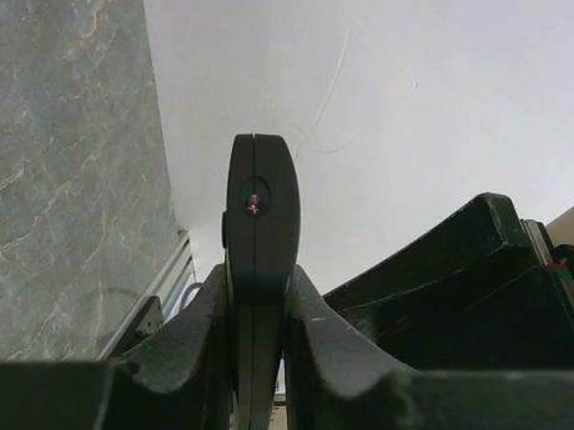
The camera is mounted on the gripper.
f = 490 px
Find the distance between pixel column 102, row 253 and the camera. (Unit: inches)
Its depth is about 18.2 inches.
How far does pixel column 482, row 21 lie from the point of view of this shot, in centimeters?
Roughly 67.6 centimeters from the viewpoint.
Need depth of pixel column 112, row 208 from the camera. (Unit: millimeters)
It's 494 millimeters away.
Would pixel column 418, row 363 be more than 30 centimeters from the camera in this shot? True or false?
false
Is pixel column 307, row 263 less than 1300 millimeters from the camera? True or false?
true
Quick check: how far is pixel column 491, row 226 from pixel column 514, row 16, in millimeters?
Looks like 636 millimeters.
